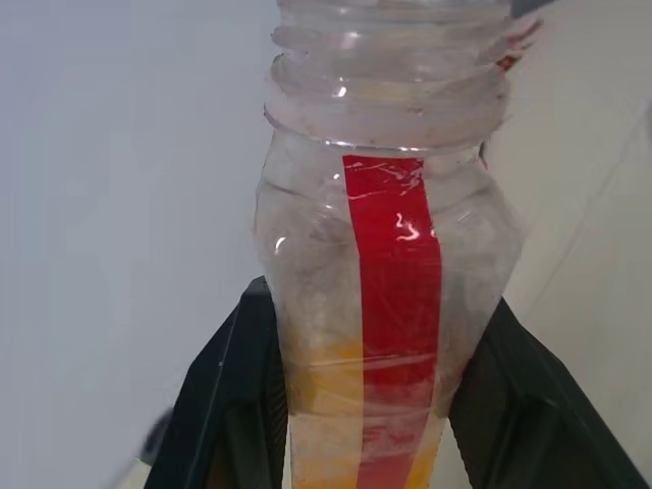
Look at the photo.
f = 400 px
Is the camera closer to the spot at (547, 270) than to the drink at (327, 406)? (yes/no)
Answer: No
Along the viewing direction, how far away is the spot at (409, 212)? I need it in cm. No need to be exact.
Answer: About 6 cm
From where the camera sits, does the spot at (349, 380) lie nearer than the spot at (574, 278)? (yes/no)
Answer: Yes
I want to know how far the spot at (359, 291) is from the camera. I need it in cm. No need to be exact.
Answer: About 6 cm
